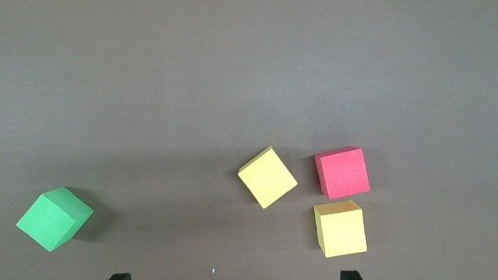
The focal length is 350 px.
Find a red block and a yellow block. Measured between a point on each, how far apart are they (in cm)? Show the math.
Red block: pixel (341, 168), depth ≈ 49.1 cm
Yellow block: pixel (264, 174), depth ≈ 48.9 cm
Difference across the image ≈ 10.8 cm
Depth difference = 49.1 - 48.9 = 0.2 cm
Distance = √(difference across the image² + depth difference²) = √(10.8² + 0.2²) = 10.8 cm
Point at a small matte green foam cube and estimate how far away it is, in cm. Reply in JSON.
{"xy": [58, 213], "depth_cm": 49.4}
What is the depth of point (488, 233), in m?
0.560
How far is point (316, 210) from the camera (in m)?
0.534
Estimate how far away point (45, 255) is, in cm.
56.0
